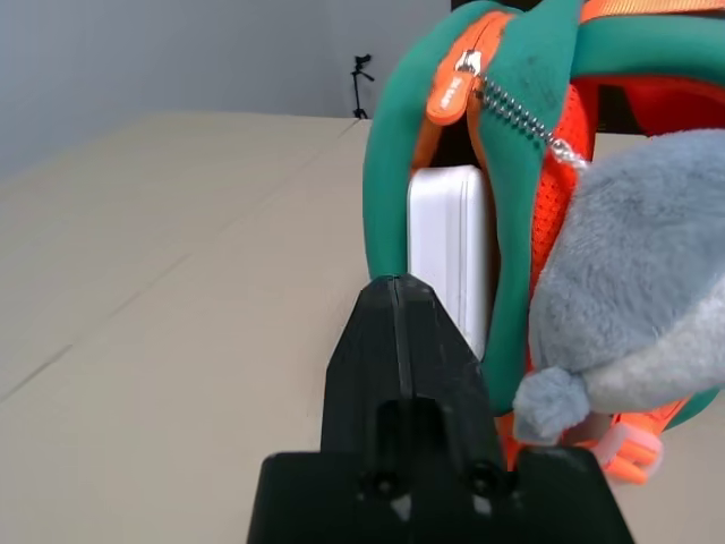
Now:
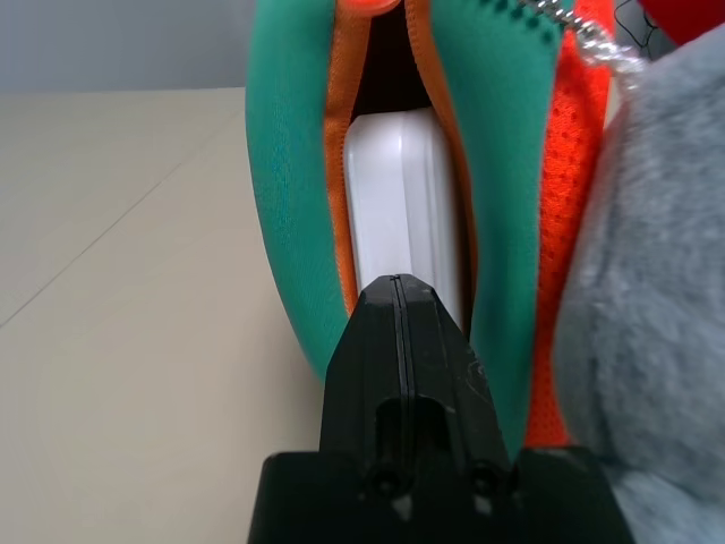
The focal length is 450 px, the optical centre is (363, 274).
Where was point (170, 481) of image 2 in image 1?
[256, 417]
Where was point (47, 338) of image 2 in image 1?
[171, 304]
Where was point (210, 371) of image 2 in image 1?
[292, 344]
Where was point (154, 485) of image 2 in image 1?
[245, 418]
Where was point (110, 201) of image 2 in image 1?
[222, 205]
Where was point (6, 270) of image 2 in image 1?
[143, 250]
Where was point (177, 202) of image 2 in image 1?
[275, 211]
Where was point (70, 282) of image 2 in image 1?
[190, 265]
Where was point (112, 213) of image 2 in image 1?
[224, 215]
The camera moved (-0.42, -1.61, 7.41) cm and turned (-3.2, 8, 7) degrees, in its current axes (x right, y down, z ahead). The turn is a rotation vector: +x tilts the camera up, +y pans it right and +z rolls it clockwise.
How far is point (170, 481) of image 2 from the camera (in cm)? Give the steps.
In image 1: (256, 417)
Lens distortion: small
Without the rotation = (256, 417) rotated by (3.2, -8, -7) degrees = (207, 411)
Parallax in y = 411 - 481 = -70 px
Pixels from centre = 411 - 274 = 137 px
Depth = (focal length * move down - pixels from centre * move ahead) / parallax = (450 * (-1.61) - 137 * 7.41) / (-70) = (-724.5 - 1015.17) / (-70) = -1739.67 / (-70) = 24.9 cm
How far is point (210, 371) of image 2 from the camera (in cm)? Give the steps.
In image 1: (292, 344)
Lens distortion: small
Without the rotation = (292, 344) rotated by (3.2, -8, -7) degrees = (235, 332)
Parallax in y = 332 - 371 = -39 px
Pixels from centre = 332 - 274 = 58 px
Depth = (focal length * move down - pixels from centre * move ahead) / parallax = (450 * (-1.61) - 58 * 7.41) / (-39) = (-724.5 - 429.78) / (-39) = -1154.28 / (-39) = 29.6 cm
